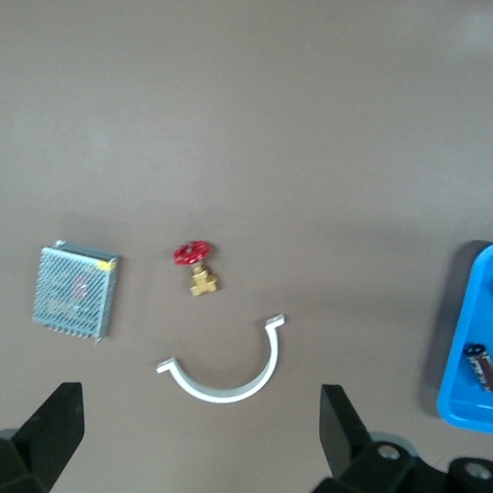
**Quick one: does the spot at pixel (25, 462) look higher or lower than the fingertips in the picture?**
lower

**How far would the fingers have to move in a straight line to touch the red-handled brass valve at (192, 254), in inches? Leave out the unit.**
15.2

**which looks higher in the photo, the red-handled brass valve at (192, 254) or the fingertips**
the red-handled brass valve at (192, 254)

